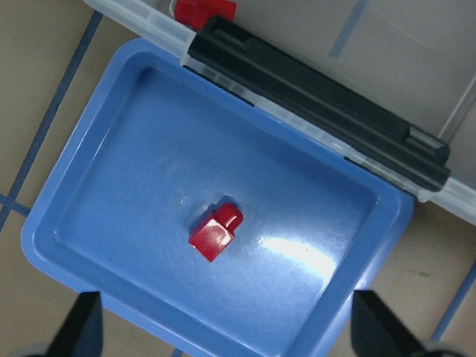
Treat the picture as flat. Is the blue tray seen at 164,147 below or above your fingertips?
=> Above
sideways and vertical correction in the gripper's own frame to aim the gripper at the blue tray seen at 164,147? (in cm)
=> Left 4.7 cm, up 3.1 cm
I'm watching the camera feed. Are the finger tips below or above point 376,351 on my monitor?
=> Above
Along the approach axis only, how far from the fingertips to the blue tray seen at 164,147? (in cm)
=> Approx. 27.6 cm
